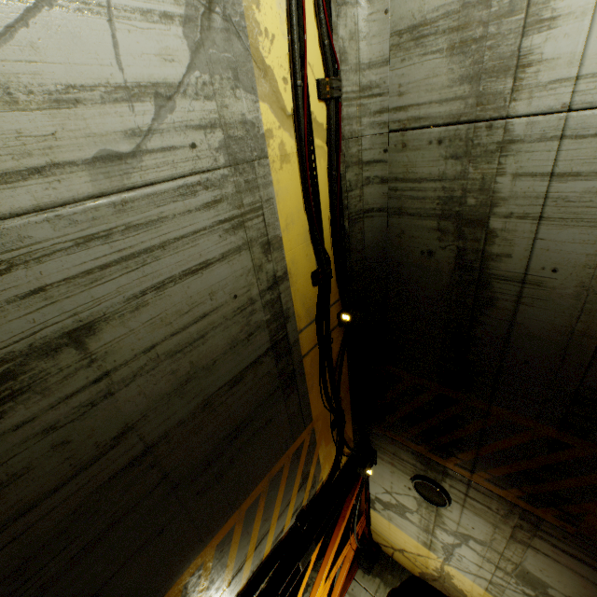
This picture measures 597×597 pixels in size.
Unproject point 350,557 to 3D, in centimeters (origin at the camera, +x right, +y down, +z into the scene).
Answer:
(148, 739, 852)

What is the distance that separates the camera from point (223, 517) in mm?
3666

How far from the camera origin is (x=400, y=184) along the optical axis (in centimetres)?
399

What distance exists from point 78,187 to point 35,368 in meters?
1.18

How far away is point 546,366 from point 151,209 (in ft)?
16.0

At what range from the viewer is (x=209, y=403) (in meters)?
3.07

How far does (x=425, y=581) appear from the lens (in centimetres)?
880

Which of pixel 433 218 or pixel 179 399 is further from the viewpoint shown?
pixel 433 218

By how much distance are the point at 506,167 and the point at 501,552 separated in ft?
24.5

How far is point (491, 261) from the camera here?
12.2 feet

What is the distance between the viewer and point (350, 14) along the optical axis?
10.7 feet

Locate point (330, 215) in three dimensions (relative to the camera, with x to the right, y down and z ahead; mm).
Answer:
(418, -1084, 3875)

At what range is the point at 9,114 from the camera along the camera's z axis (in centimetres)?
156

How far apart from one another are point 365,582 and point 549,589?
5.38 metres

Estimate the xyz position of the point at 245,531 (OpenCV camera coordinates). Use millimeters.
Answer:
(-725, 3201, 4105)

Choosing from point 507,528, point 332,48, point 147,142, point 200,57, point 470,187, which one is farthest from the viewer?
point 507,528

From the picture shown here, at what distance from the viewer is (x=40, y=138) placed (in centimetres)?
167

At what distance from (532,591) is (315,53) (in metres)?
10.1

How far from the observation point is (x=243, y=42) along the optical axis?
246 centimetres

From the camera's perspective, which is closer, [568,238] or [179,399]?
[179,399]

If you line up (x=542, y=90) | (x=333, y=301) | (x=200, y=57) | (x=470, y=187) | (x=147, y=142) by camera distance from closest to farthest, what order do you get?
(x=147, y=142), (x=200, y=57), (x=542, y=90), (x=470, y=187), (x=333, y=301)

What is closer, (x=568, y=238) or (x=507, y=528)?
(x=568, y=238)

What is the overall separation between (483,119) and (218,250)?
121 inches
